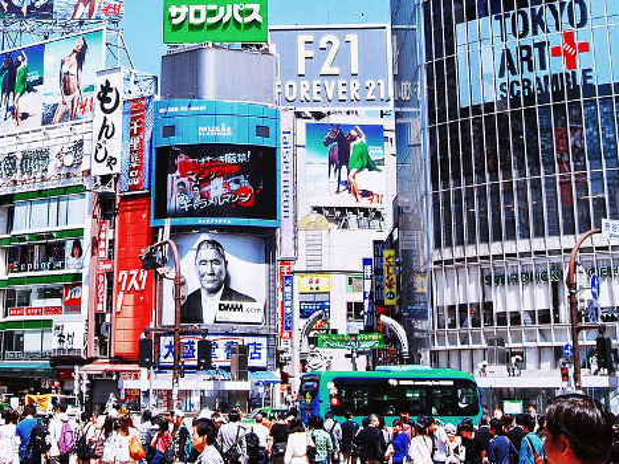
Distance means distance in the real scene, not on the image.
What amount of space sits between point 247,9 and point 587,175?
31.5 meters

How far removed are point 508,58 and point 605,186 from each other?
8.23 meters

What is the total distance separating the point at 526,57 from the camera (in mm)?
53962

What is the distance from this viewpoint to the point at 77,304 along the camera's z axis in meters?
61.2

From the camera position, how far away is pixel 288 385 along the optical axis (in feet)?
189

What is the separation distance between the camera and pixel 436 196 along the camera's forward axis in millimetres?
57056

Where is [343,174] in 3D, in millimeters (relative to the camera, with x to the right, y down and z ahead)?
(2516, -4366, 78414)

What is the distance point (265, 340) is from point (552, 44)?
75.1ft

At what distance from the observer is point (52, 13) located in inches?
2876

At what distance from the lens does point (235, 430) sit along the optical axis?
15.9 metres

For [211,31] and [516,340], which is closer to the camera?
[516,340]

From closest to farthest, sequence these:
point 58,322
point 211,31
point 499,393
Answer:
1. point 499,393
2. point 58,322
3. point 211,31

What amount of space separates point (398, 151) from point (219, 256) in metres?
18.9

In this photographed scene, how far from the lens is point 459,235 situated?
5579 cm

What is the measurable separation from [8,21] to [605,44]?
141 ft

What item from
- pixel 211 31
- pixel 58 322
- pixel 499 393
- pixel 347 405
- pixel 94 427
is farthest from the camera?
pixel 211 31

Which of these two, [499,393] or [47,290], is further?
[47,290]

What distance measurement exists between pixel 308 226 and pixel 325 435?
6174 centimetres

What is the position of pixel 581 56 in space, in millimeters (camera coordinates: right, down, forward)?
(13328, -8707, 52733)

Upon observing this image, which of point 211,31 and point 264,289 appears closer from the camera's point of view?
point 264,289

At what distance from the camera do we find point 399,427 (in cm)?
1793

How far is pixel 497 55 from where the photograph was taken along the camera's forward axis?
179 ft

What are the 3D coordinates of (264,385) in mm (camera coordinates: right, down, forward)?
(-2450, 8198, 54941)
